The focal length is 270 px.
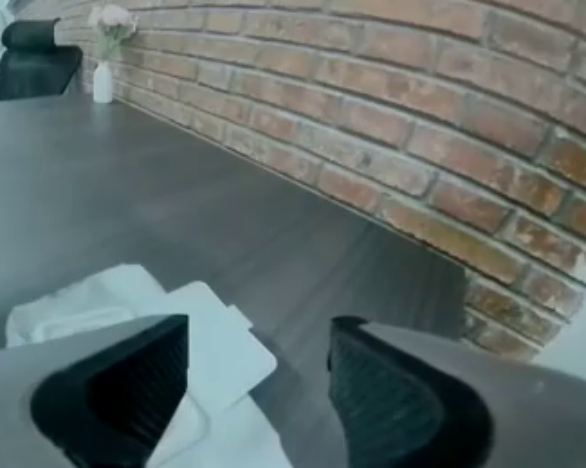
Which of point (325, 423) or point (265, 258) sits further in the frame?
point (265, 258)

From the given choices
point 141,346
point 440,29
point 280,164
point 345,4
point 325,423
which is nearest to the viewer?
point 141,346

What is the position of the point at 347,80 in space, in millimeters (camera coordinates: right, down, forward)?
(92, -241, 386)

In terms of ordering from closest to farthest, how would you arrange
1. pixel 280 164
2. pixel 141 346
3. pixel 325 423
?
pixel 141 346
pixel 325 423
pixel 280 164

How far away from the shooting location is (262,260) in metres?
0.31

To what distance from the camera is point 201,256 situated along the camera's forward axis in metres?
0.29

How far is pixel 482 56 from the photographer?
0.912 feet

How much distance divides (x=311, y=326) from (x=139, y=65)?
84.9cm

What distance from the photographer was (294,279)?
0.30 meters

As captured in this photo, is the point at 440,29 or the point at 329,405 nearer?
the point at 329,405

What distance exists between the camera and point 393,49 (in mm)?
331

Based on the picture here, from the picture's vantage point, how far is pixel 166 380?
3.67 inches

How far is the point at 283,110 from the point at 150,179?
0.27 meters

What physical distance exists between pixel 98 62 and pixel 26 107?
1.351 ft

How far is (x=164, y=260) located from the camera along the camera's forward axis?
0.27 metres

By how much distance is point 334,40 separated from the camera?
1.200ft

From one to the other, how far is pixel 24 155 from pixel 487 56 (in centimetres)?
74.9

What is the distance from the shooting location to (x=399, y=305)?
30.9 centimetres

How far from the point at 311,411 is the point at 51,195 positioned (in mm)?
396

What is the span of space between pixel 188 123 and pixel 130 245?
45.8 cm

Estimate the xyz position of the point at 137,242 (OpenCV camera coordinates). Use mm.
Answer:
(-173, 14, 277)

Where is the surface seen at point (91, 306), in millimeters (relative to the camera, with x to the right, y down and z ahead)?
(-135, 56, 157)

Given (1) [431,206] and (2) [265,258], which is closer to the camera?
(2) [265,258]
